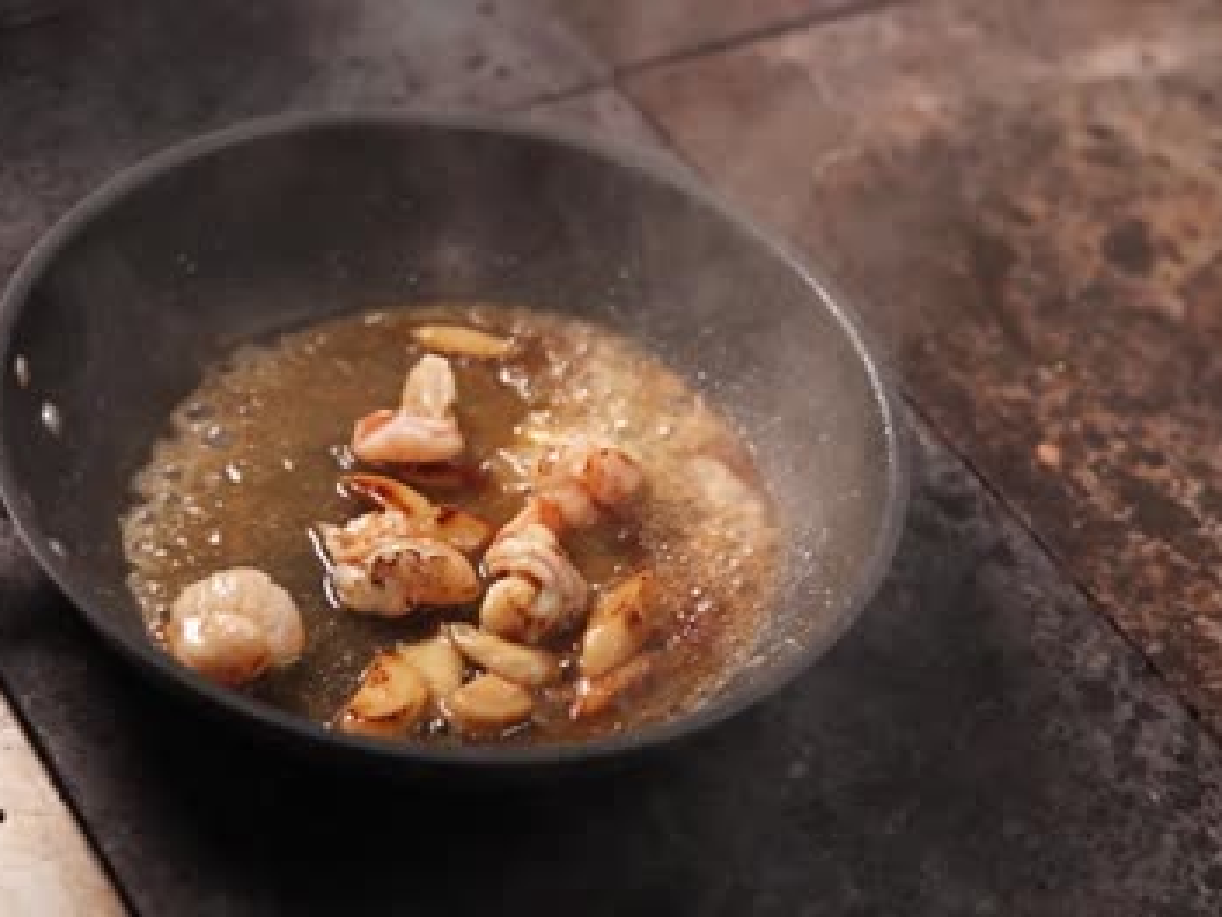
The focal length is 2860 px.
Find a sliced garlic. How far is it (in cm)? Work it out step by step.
Location: (505, 658)
Edges: (449, 633), (557, 675)
Apparent size = √((557 − 449)² + (675 − 633)²) = 116 px
Actual size ≈ 3.3 cm
Depth = focal length × actual size / apparent size = 2860 × 3.3 / 116 = 81.4 cm
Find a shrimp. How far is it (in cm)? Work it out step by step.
Location: (539, 550)
Edges: (505, 633), (605, 446)
Apparent size = √((605 − 505)² + (633 − 446)²) = 212 px
Actual size ≈ 6.1 cm
Depth = focal length × actual size / apparent size = 2860 × 6.1 / 212 = 82.3 cm
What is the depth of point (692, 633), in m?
0.838
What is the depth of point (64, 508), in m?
0.839
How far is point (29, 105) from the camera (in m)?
1.032
